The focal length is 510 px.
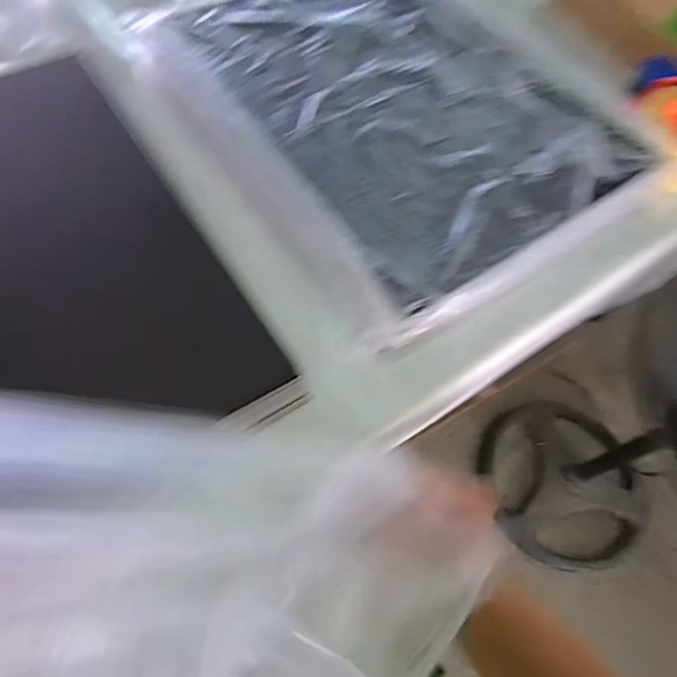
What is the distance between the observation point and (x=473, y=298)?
50.6 centimetres

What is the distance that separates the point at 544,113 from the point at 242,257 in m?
0.387

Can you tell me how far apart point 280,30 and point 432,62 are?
0.648 feet

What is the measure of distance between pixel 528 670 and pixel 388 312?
272 millimetres

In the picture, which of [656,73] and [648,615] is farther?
[648,615]

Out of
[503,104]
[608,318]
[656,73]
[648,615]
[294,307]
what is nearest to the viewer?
[294,307]

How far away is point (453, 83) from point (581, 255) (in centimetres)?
25.2

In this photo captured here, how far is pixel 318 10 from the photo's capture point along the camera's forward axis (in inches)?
26.18

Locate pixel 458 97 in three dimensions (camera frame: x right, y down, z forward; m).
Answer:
(0.139, -0.285, 0.606)

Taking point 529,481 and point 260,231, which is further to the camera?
point 529,481

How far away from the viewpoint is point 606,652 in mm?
1265

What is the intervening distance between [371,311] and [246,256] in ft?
0.461

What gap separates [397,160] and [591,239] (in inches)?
8.82

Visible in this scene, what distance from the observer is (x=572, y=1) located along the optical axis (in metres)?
0.751

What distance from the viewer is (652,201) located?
0.592 metres

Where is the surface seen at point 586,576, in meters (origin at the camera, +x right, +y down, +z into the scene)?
(0.622, 0.600, 1.349)

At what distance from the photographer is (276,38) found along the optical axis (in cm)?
62.8

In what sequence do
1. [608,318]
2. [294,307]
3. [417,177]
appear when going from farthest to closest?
[608,318] → [417,177] → [294,307]

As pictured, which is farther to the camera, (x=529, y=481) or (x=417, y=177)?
(x=529, y=481)

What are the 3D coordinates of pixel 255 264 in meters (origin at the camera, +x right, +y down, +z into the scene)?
(-0.084, -0.074, 0.499)

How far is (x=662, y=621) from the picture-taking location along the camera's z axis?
125.8 cm

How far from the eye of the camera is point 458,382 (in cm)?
51.3

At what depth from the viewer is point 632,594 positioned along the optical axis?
1285 mm
